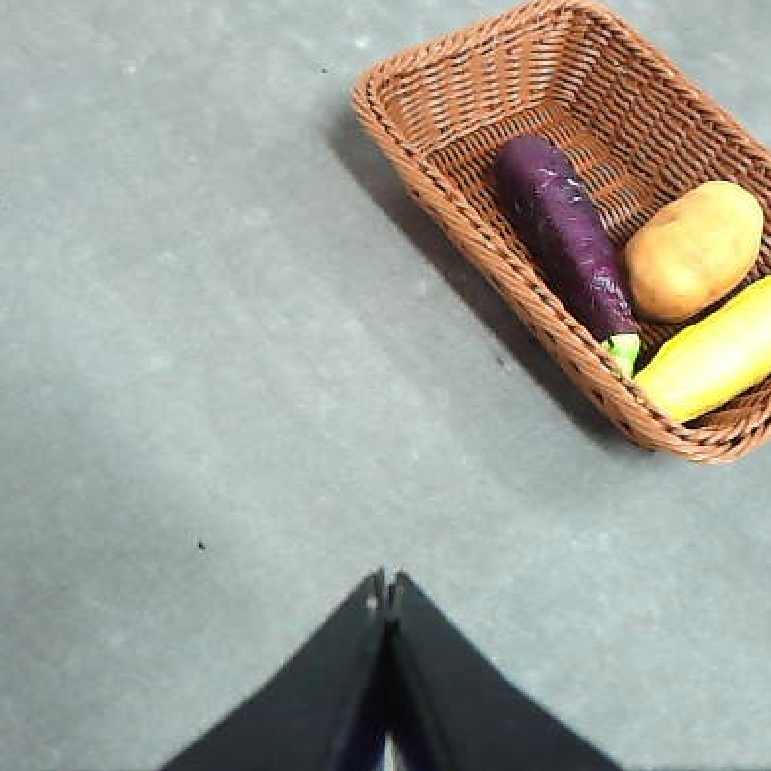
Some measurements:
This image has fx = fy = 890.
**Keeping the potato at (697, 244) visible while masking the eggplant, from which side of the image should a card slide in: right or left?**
Left

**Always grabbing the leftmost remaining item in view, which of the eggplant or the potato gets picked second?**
The potato

